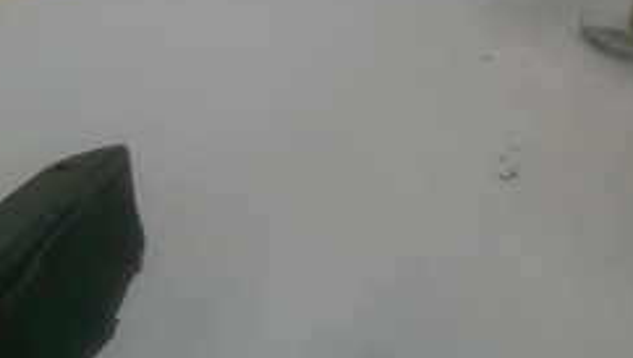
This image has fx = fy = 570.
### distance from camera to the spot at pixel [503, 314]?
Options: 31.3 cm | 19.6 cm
19.6 cm

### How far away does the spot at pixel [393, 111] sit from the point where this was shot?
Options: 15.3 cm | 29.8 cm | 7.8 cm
29.8 cm

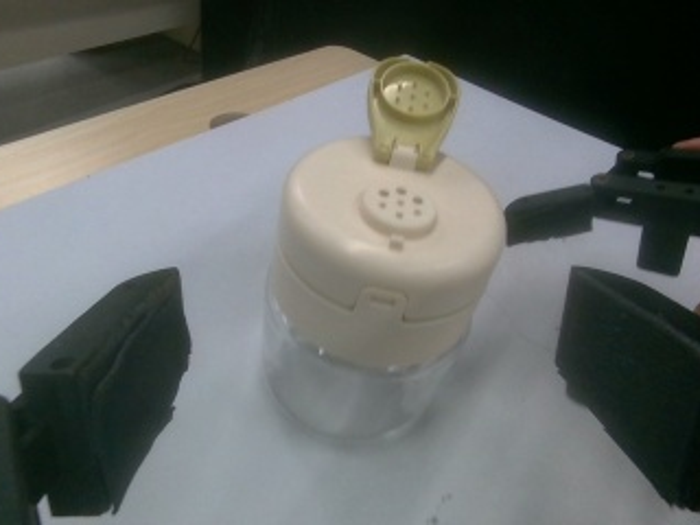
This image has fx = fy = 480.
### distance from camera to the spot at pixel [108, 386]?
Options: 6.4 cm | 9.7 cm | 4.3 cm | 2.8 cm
6.4 cm

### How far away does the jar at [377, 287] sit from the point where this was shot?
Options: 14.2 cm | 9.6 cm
14.2 cm

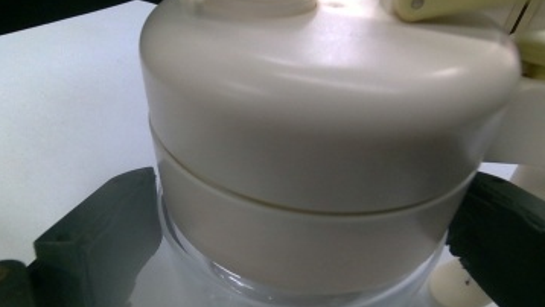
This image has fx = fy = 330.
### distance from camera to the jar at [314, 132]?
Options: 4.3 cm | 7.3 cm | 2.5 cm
4.3 cm

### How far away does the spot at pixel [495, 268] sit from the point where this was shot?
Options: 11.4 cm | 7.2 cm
7.2 cm

